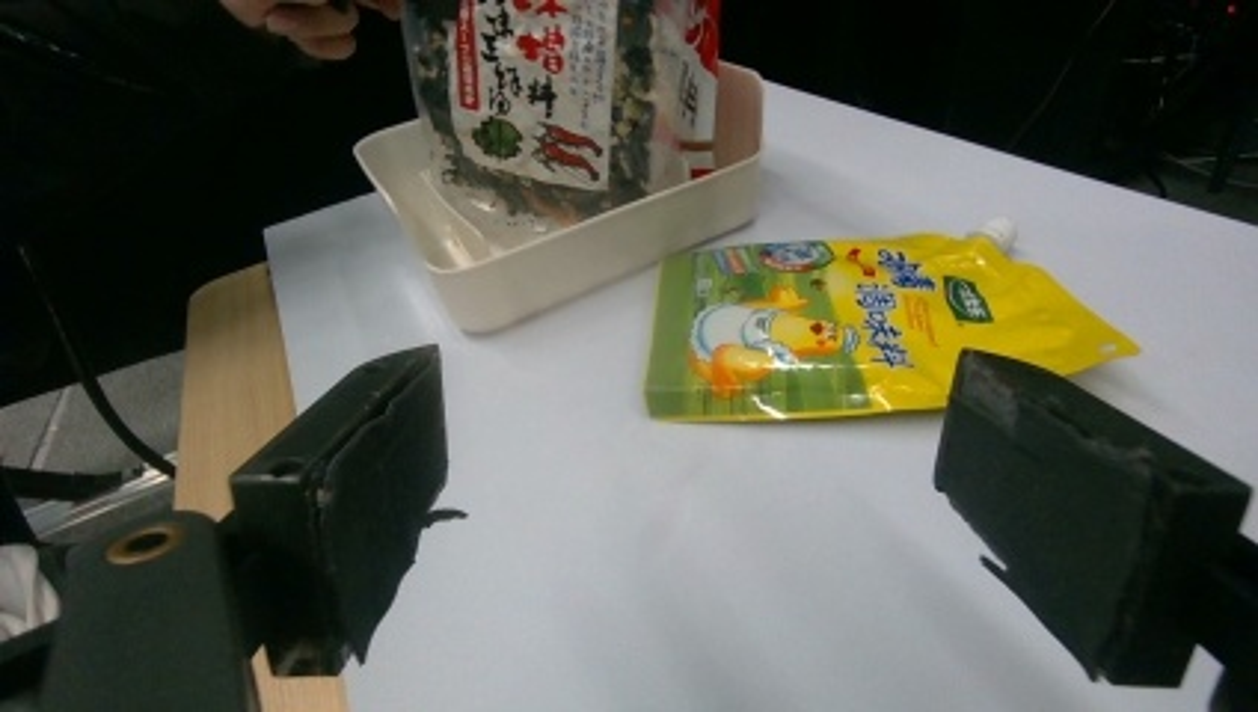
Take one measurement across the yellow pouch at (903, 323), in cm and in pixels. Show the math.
Real size ~ 20.1 cm
Edge pixels: (653, 340), (1091, 311)
Apparent size = sqrt((1091 - 653)**2 + (340 - 311)**2) = 439 px
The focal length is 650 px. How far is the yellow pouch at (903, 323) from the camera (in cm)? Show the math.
Distance = focal length * real size / apparent size = 650 * 20.1 / 439 = 29.8 cm
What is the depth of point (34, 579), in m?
0.329
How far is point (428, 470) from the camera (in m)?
0.090
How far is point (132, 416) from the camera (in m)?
1.444
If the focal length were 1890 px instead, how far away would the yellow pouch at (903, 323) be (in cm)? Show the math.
Distance = focal length * real size / apparent size = 1890 * 20.1 / 439 = 86.5 cm
